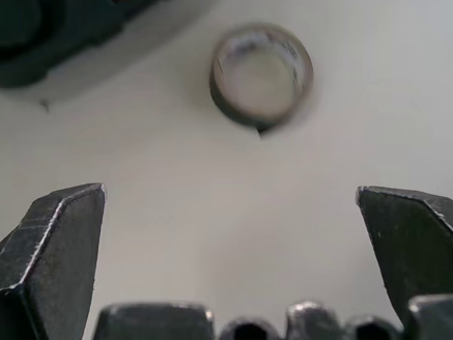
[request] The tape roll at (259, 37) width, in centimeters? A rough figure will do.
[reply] Best guess: 5 centimeters.
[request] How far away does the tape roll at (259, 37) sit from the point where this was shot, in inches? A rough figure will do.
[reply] Maybe 9 inches.
